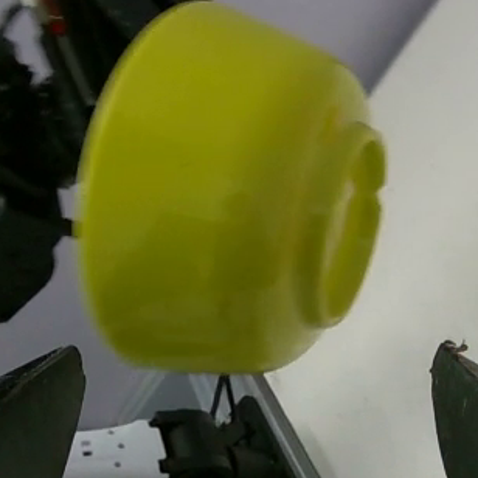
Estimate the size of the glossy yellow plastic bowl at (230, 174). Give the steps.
Actual size ≈ 9.2 cm
Edge pixels: (204, 371), (254, 20)
Apparent size = √((254 − 204)² + (371 − 20)²) = 355 px
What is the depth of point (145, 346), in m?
0.16
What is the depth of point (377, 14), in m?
0.71
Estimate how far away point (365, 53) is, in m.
0.73
